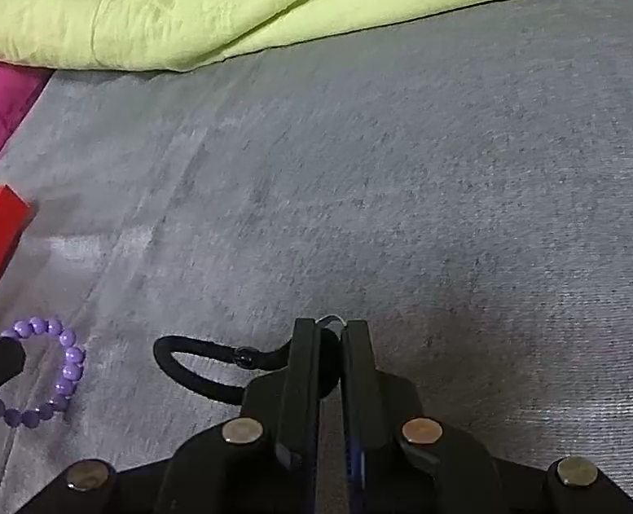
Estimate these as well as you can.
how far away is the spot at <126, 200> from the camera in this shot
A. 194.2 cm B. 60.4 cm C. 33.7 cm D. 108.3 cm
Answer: C.
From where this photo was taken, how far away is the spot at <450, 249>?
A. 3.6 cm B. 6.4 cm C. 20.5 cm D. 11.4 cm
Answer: C.
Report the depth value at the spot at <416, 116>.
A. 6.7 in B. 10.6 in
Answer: B.
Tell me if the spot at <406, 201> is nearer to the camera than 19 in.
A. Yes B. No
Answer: A.
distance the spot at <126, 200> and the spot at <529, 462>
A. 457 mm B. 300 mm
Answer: B.
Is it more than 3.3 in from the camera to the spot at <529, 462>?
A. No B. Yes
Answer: B.
